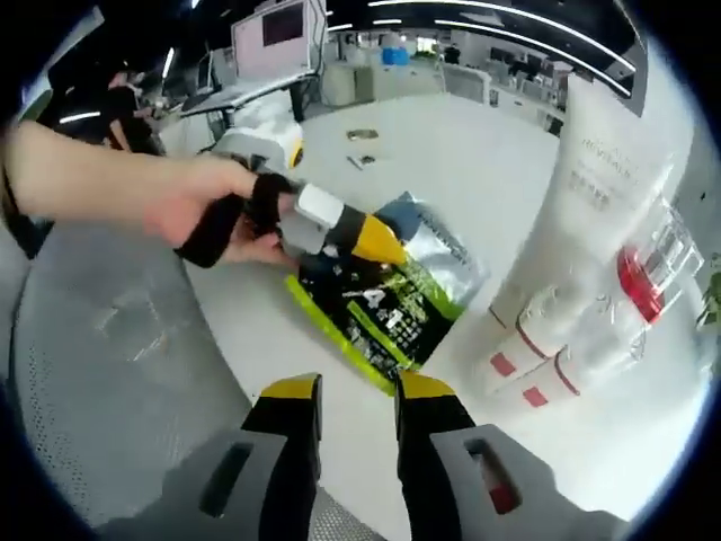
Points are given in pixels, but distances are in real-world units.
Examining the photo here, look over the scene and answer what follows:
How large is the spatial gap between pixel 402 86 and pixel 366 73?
0.89 meters

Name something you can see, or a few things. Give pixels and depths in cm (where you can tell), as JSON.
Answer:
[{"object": "white tabletop", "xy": [451, 158], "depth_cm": 36.4}, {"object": "tall white tube", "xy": [569, 202]}, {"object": "black-and-green sachet", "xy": [377, 302], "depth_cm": 18.9}]

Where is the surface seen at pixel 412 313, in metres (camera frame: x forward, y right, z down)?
(0.186, 0.045, 0.034)

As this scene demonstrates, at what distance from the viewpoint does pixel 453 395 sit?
0.08 meters

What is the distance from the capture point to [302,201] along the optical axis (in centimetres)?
15.0

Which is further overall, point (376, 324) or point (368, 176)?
point (368, 176)

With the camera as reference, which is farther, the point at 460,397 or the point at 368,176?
the point at 368,176

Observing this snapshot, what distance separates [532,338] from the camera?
0.09m

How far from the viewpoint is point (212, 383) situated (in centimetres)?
16.5

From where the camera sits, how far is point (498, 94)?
1.45 meters

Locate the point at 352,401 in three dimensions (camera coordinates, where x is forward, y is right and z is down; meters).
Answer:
(0.150, -0.003, 0.091)

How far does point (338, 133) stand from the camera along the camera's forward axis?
1.477 feet

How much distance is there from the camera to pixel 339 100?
9.697ft

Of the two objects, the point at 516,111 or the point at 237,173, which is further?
the point at 516,111

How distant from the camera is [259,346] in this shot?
0.18 m

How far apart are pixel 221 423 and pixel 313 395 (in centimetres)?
13.3

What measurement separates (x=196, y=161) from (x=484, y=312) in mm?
259

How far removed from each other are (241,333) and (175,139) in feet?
6.01
